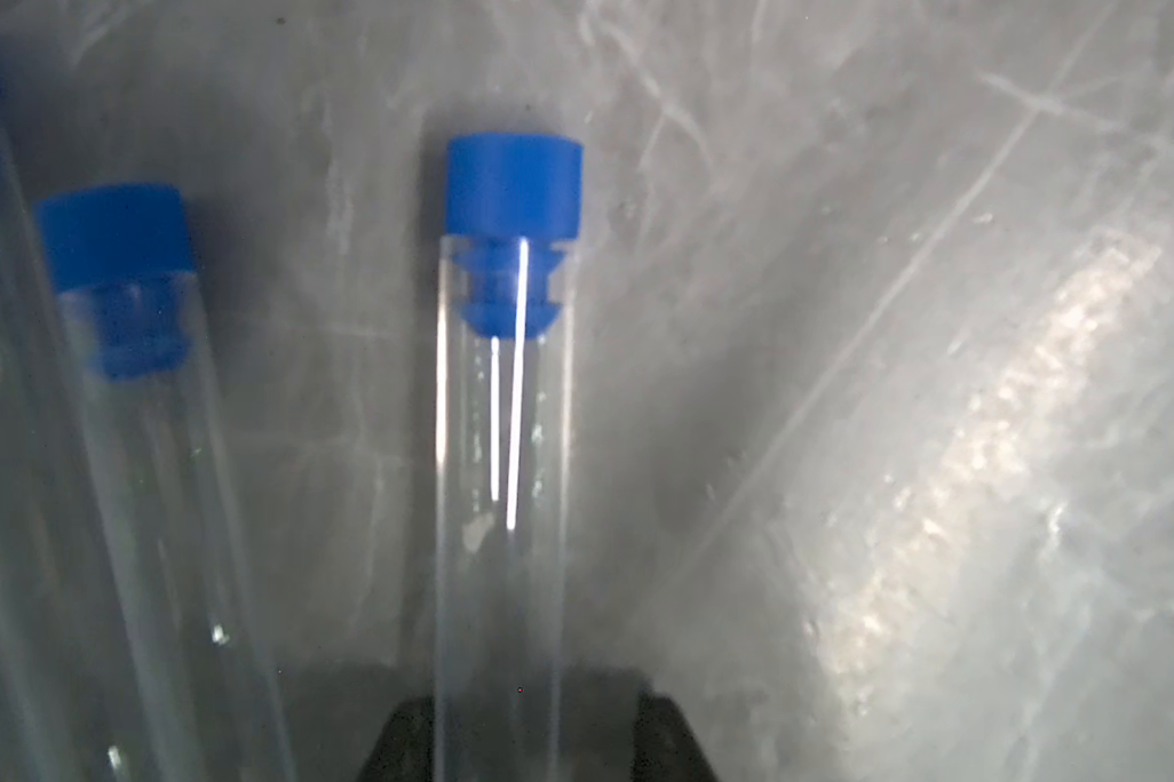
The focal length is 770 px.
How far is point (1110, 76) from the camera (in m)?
0.08
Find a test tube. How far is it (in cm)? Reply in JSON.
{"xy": [508, 174], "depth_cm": 8.4}
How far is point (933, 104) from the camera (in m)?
0.09
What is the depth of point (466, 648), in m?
0.10
